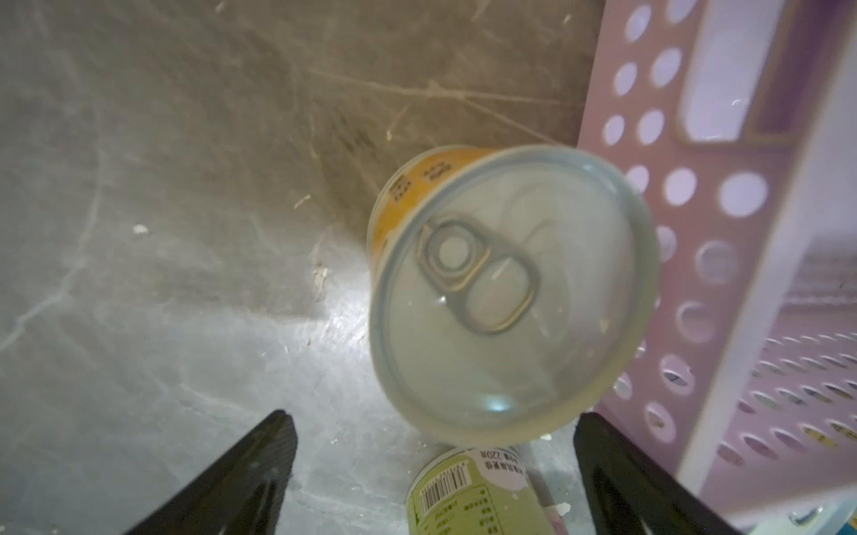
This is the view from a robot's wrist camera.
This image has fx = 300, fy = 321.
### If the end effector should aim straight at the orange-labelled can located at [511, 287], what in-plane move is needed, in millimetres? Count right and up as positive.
(20, 50)

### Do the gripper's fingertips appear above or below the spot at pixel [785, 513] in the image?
above

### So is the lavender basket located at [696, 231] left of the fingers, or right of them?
right

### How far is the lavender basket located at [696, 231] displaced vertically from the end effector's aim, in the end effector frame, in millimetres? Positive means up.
62

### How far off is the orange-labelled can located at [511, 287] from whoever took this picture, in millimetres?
73

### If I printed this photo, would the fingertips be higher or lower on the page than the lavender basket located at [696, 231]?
lower

